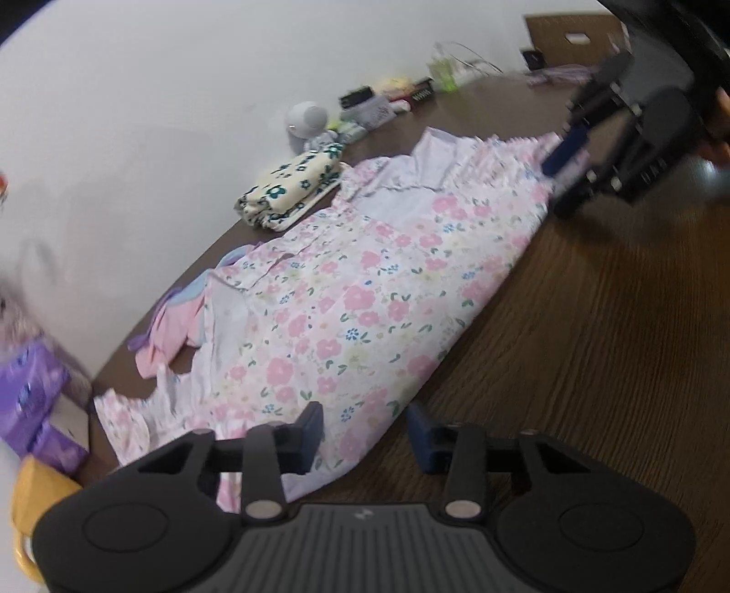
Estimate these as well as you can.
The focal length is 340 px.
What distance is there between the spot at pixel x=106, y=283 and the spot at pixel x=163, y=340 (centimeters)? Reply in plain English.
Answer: The Euclidean distance from the spot at pixel x=106, y=283 to the spot at pixel x=163, y=340 measures 27.2 centimeters.
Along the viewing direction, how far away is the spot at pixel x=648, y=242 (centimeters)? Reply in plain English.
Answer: Seen from the camera, the spot at pixel x=648, y=242 lies at a depth of 16.9 centimeters.
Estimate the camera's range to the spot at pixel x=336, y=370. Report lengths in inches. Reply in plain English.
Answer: Measured from the camera, the spot at pixel x=336, y=370 is 8.6 inches away.
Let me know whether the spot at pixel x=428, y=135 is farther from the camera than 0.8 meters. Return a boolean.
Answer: False
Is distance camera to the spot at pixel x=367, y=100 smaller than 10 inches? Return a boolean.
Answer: False
